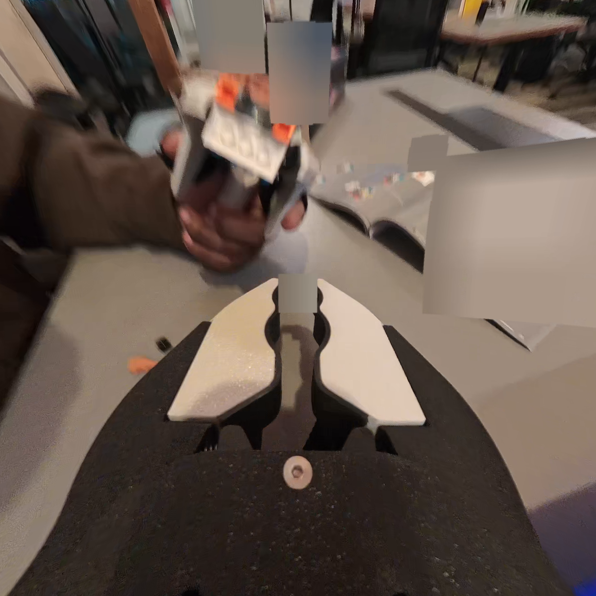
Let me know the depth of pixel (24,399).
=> 194 mm.
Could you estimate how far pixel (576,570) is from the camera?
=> 124 mm.
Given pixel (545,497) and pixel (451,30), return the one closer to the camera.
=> Pixel (545,497).
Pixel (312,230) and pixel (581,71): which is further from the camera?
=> Pixel (581,71).
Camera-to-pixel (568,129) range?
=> 399 mm.
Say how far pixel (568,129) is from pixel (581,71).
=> 4084 mm.
